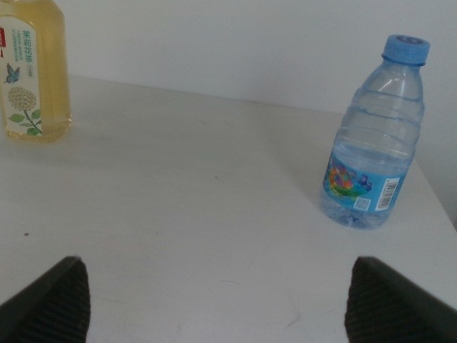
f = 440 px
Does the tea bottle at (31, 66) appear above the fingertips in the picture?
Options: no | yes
yes
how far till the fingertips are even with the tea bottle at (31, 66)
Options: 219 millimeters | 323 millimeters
323 millimeters
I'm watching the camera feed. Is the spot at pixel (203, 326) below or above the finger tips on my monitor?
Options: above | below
below
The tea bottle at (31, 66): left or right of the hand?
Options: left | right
left
